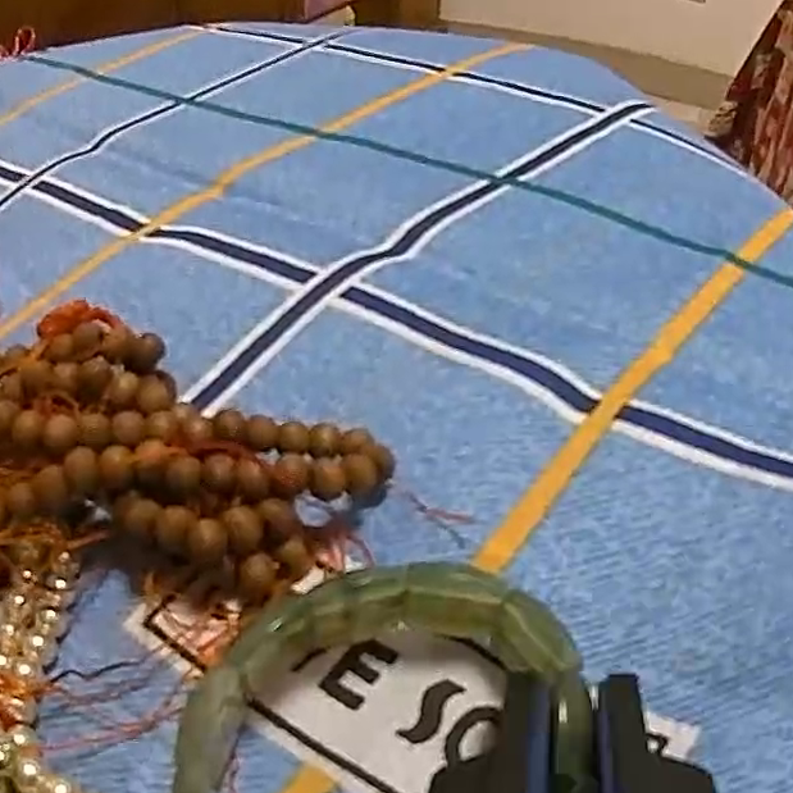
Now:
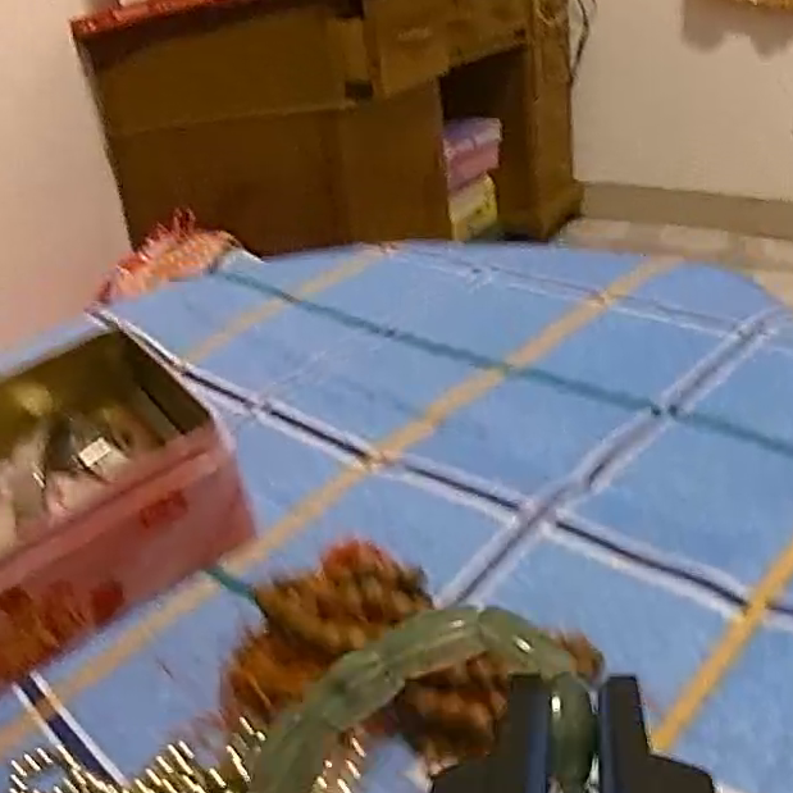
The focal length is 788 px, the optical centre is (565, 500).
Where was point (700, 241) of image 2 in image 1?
hidden
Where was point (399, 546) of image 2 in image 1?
[146, 316]
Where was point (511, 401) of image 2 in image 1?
[320, 167]
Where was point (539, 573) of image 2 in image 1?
[323, 353]
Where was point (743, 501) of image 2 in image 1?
[594, 281]
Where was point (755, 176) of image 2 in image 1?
[629, 29]
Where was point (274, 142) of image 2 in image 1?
out of view
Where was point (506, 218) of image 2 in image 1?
hidden
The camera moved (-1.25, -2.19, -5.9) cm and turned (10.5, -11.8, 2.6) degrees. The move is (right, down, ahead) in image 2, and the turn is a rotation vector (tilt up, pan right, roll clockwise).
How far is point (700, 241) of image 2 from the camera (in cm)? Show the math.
Match in image 1: hidden, so can't triangulate
Depth by eye ≈ 213.2 cm
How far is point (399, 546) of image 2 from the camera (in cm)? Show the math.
Match in image 1: (146, 316)
Lens distortion: too large to triangulate
Depth by eye ≈ 26.2 cm
